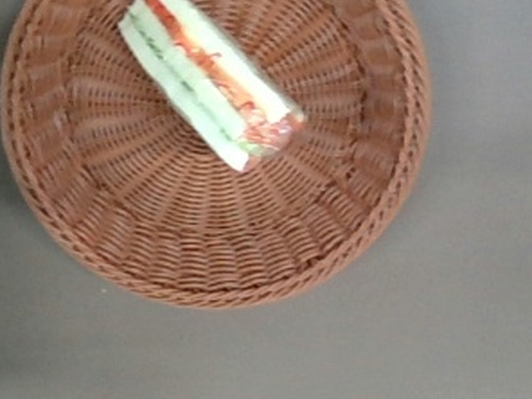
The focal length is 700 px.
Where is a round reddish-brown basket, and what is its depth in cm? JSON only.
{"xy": [115, 175], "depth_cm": 53.6}
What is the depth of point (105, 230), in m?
0.529
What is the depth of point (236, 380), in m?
0.609
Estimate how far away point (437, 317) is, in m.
0.590
